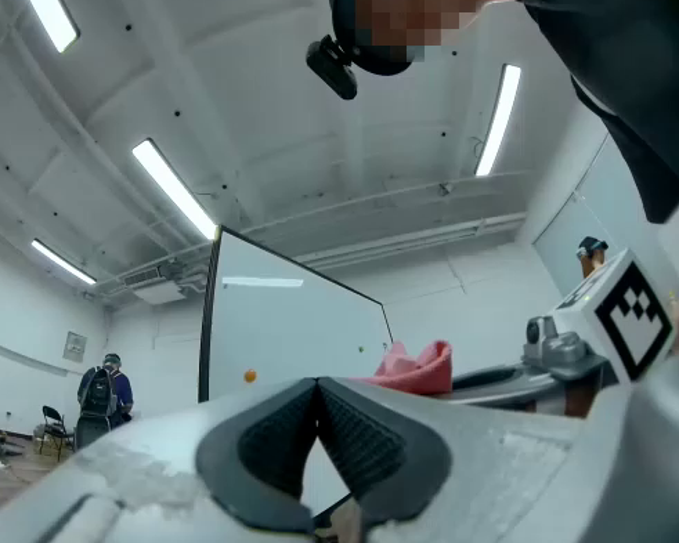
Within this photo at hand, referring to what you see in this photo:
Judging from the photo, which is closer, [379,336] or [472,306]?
[379,336]

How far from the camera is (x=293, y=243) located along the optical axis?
9.741 ft

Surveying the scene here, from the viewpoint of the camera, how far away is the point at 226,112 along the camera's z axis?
1.590m

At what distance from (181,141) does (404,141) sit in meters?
2.609

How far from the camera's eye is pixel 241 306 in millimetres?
519

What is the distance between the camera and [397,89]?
1.797m

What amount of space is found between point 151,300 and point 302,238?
2.771 meters

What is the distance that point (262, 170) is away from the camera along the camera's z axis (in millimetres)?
2260

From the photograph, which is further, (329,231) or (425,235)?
(329,231)

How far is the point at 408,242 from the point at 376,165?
43.30 inches

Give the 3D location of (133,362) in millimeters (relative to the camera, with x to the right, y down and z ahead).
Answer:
(-3513, 1632, 2406)

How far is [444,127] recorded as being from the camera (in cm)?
226.7

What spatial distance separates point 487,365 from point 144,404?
4.877 m

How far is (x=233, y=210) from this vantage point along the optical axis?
2.585m

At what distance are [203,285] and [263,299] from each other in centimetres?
263.0

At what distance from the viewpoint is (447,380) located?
135 millimetres

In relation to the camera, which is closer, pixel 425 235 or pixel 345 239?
pixel 425 235

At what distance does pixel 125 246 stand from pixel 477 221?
505.6 centimetres

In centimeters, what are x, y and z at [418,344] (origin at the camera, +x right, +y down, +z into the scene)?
(95.1, 86.6, 238.6)

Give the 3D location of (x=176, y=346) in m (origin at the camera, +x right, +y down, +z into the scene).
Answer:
(-2.507, 1.192, 2.553)

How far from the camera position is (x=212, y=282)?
473 mm
